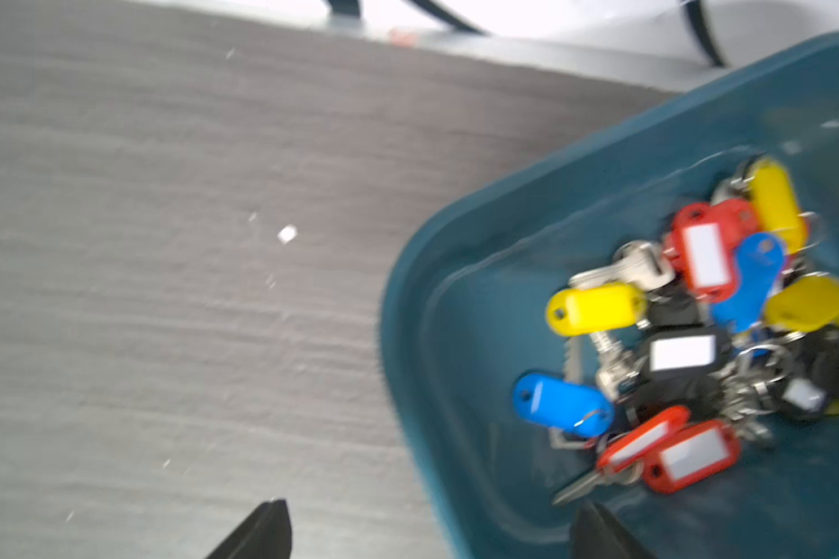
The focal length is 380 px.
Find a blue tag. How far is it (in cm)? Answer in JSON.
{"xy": [554, 403], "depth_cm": 19.4}
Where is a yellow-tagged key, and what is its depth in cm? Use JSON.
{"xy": [610, 306], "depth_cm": 19.8}
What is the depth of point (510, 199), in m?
0.154
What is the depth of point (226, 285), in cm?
20.4
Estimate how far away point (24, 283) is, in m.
0.200
